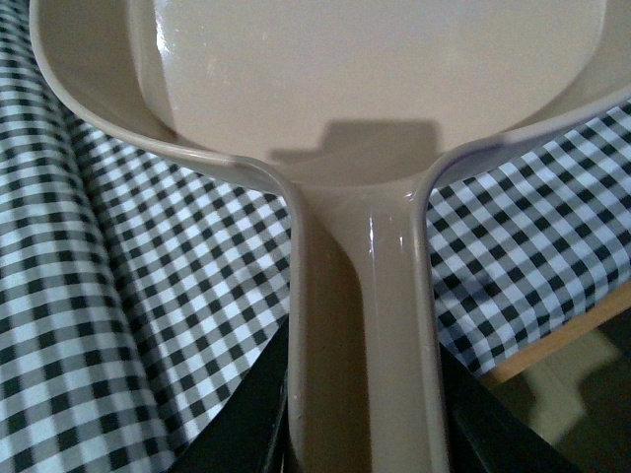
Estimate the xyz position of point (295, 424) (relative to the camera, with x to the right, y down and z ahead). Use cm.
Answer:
(-0.3, 3.2, 6.9)

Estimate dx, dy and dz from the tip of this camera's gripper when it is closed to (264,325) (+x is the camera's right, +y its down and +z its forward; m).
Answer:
(-0.047, 0.042, 0.194)

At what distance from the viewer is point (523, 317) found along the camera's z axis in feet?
0.906

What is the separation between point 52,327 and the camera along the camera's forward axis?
242 mm

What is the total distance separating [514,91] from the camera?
156 millimetres

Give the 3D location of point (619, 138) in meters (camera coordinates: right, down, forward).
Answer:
(0.248, -0.084, 0.317)

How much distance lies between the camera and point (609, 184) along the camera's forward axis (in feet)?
0.982

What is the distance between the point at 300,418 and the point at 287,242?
252 millimetres

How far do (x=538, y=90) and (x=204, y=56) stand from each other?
0.143 meters

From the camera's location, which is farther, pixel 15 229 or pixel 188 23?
pixel 15 229

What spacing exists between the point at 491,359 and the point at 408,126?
19.5 centimetres

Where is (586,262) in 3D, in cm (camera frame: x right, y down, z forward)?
(19.6, 1.5, 28.2)

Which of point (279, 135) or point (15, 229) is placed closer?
point (279, 135)

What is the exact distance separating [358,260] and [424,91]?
10.4 cm

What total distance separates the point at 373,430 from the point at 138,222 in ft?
1.066

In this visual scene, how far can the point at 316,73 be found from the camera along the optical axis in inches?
6.71

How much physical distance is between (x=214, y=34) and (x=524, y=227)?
0.252 metres

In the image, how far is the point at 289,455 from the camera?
6.8cm

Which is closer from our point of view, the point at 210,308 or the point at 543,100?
the point at 543,100

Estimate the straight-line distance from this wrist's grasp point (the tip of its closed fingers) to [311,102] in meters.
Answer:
0.105

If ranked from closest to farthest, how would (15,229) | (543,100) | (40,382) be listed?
(543,100) → (40,382) → (15,229)

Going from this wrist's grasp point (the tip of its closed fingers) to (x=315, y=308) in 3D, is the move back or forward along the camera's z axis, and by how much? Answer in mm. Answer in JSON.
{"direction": "back", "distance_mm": 20}

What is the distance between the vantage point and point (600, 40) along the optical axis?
149 mm

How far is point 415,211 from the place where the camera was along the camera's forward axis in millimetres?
83

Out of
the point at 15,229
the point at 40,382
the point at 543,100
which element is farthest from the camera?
the point at 15,229

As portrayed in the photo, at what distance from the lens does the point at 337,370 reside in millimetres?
83

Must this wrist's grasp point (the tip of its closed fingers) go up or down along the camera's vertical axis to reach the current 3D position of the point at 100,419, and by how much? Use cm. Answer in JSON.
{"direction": "down", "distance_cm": 8.2}
